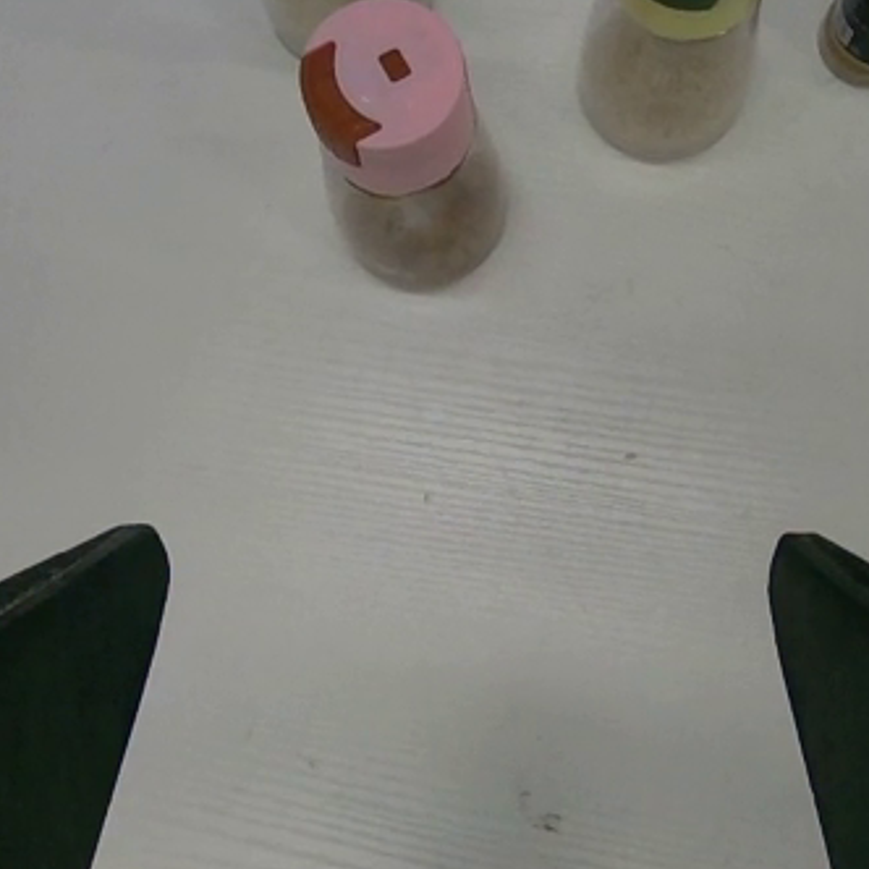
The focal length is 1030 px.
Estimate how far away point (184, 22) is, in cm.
40.2
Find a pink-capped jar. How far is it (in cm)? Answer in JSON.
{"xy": [391, 90], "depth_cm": 28.0}
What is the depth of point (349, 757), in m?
0.35
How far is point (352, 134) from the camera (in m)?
0.28
